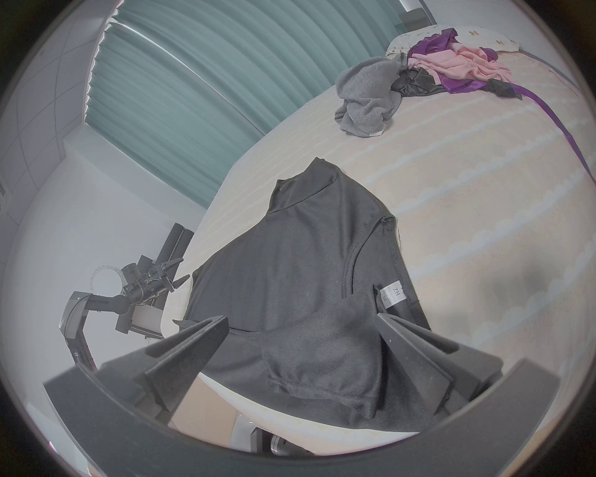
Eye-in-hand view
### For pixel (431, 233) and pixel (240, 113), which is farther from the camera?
pixel (240, 113)

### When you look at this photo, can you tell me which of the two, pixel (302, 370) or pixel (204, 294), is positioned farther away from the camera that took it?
pixel (204, 294)

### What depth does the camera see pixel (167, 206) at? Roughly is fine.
201 cm

